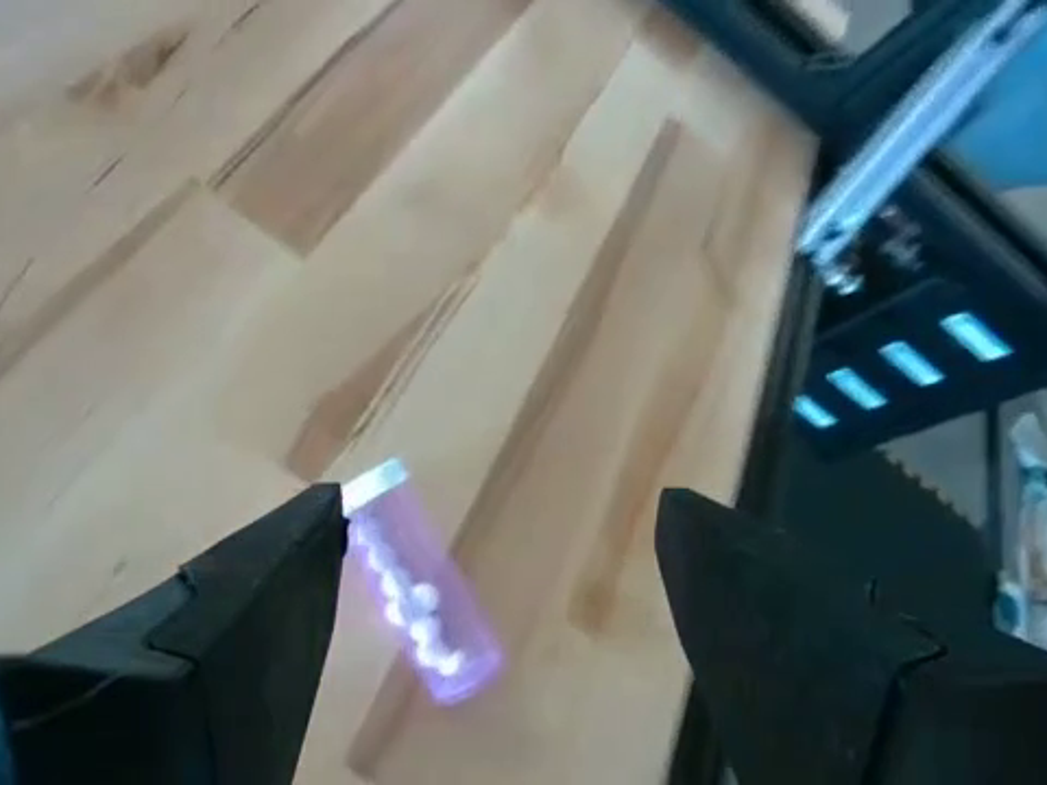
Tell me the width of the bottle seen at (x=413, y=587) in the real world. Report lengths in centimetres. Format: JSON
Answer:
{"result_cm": 2.5}
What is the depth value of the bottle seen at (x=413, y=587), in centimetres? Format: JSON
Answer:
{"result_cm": 19.0}
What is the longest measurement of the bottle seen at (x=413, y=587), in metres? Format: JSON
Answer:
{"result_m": 0.067}
